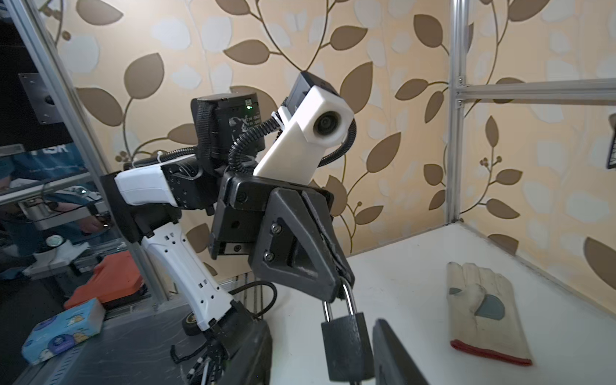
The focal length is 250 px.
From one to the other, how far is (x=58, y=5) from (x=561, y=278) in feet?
4.236

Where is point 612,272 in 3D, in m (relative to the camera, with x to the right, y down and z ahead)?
(0.633, 0.156, 0.473)

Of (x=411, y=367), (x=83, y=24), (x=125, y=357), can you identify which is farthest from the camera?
(x=125, y=357)

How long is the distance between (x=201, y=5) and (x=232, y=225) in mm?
628

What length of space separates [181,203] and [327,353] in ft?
0.808

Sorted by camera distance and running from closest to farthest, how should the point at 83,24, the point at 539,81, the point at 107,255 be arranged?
the point at 539,81 < the point at 83,24 < the point at 107,255

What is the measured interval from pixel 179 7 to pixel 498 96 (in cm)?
81.1

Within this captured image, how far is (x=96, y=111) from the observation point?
2.063 ft

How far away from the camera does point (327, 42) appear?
670 mm

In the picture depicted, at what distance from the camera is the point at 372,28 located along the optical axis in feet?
2.229

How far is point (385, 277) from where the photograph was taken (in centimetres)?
69.1

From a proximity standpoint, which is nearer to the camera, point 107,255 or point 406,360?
point 406,360

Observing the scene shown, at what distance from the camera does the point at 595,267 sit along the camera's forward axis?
50.0cm

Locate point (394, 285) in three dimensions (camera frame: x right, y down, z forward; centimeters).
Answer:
(23.8, 23.6, 65.7)

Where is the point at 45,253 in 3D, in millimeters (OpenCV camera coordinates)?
(-1103, 241, 1117)

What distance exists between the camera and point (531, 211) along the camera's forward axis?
61.4cm

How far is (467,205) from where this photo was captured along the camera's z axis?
842 millimetres

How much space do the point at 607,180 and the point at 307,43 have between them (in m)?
0.719

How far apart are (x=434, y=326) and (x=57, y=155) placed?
1.136 m

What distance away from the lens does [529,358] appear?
1.384ft

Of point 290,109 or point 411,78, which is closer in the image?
point 290,109

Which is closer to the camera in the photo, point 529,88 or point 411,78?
point 529,88

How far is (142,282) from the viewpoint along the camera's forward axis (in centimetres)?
84.2
